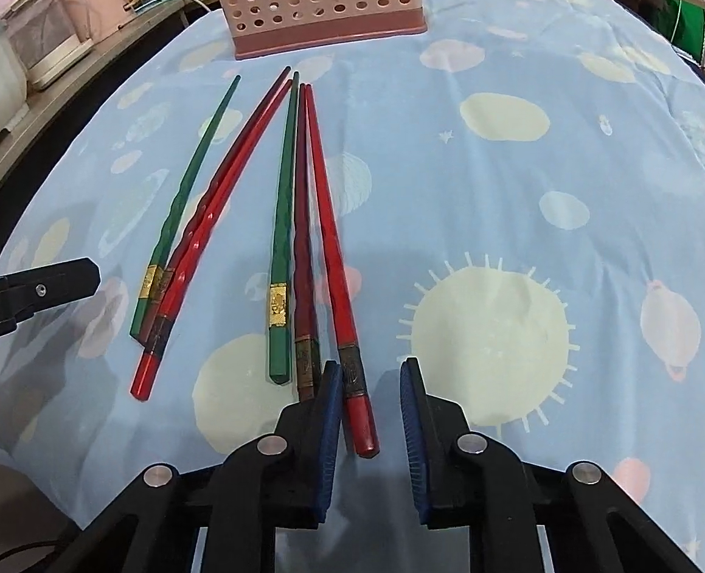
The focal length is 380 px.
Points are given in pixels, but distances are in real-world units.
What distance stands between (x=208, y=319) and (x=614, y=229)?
0.186 metres

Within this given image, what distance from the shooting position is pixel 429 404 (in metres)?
0.096

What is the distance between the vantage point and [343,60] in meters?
0.257

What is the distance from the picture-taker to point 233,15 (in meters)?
0.270

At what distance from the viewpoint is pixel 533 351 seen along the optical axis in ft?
0.404

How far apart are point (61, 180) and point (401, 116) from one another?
32.2 cm

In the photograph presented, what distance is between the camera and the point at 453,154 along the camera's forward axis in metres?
0.180

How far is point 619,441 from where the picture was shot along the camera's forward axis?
0.099 m

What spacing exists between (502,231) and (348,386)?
0.090 m

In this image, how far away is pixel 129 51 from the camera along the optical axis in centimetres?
47.5

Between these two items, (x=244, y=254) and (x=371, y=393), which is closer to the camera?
(x=371, y=393)

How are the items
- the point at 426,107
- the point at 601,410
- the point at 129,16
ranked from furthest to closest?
the point at 129,16 > the point at 426,107 > the point at 601,410

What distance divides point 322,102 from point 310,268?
0.436ft

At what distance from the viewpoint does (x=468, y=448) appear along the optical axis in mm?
75

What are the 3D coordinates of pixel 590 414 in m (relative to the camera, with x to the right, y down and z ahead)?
(0.082, 0.045, 0.107)

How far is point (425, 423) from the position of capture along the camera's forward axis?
87 millimetres

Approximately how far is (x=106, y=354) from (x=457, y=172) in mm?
198

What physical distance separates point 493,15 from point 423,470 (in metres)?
0.388

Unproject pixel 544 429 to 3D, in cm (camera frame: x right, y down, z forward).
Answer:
(6.4, 4.8, 10.9)

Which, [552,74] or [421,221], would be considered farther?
[552,74]

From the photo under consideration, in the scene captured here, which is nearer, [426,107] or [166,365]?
[166,365]

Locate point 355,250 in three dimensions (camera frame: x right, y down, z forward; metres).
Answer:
(0.001, -0.015, 0.160)

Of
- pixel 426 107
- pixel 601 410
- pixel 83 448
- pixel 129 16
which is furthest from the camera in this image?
pixel 129 16
